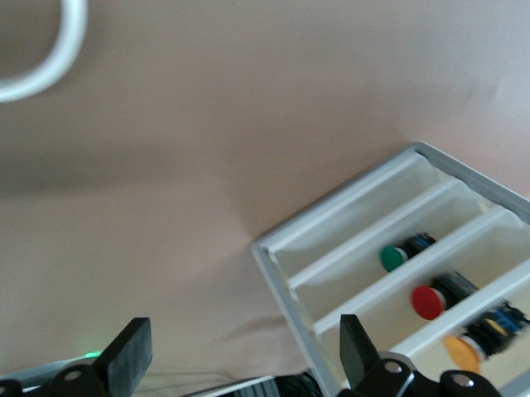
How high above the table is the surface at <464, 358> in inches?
9.4
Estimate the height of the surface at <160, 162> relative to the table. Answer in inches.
0.0
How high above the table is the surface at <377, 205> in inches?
1.3
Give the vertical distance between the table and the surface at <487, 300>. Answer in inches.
8.6
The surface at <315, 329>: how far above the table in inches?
6.2
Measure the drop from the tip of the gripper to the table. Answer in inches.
8.8
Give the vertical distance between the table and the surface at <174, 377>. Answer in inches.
0.0
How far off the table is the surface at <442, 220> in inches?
3.7
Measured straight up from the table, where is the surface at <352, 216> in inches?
1.2
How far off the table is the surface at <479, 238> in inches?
6.2
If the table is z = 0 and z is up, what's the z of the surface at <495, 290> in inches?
8.5
